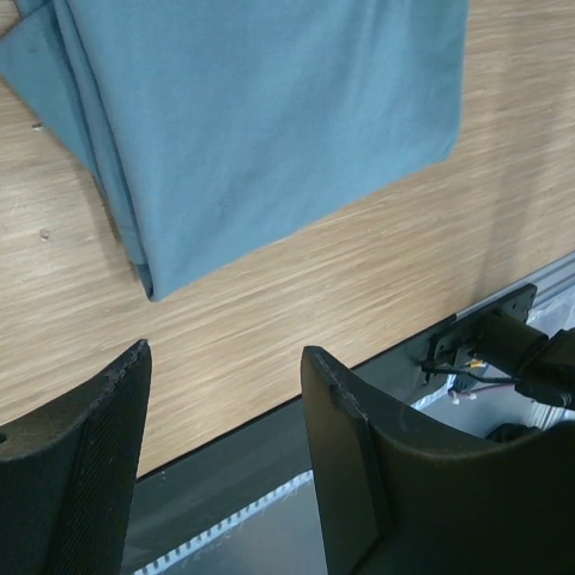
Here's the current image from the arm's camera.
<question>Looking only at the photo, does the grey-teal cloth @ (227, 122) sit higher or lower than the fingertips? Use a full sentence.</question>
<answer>The grey-teal cloth @ (227, 122) is higher in the photo.</answer>
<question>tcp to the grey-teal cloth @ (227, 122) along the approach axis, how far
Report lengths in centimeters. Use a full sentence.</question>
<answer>Depth-wise, along the approach, the grey-teal cloth lies in front of the fingers by 14.1 centimetres.</answer>
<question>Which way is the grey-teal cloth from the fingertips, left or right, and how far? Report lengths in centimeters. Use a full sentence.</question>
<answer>Taken left-right from the claw, the grey-teal cloth is located 0.2 centimetres to the left.</answer>
